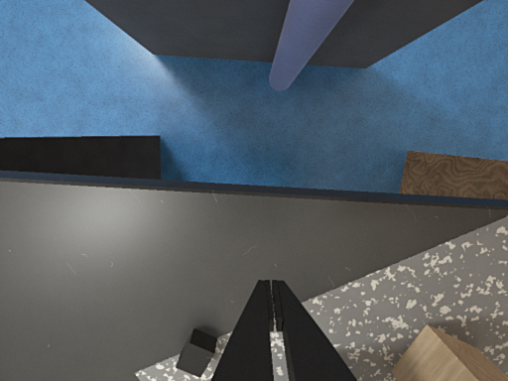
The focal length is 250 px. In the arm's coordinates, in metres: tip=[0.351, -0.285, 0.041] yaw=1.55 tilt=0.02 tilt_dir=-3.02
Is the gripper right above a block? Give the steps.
Block: at (196, 353)
Spot straight below the gripper: (264, 235)
Error right in the image ≈ -0.048 m
Error up in the image ≈ -0.086 m
Image right, in the arm's axes = (cos(yaw), sin(yaw)) = (cos(1.55), sin(1.55)) = (0.021, 1.000)
Image up, in the arm's axes = (-sin(yaw), cos(yaw)) = (-1.000, 0.021)
Move = error right × image right + error up × image up = -0.048 × (0.021, 1.000) + (-0.086) × (-1.000, 0.021) = (0.085, -0.050) m
Target = tip + move = (0.351, -0.285) + (0.085, -0.050) = (0.436, -0.335) m
Length of the move = √(0.085² + (-0.050)²) = 0.099 m
Lined up (within 0.02 m)? 0.099 ≥ 0.02, so no
